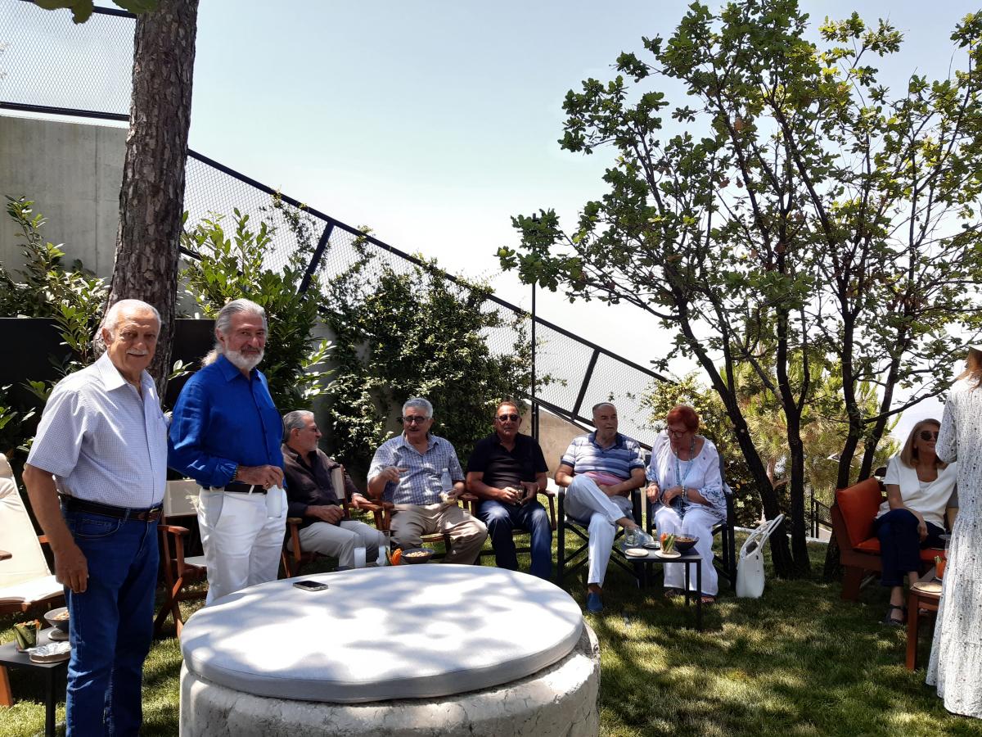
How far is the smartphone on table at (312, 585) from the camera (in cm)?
268.4
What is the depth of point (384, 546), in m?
4.883
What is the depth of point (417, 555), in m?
3.840
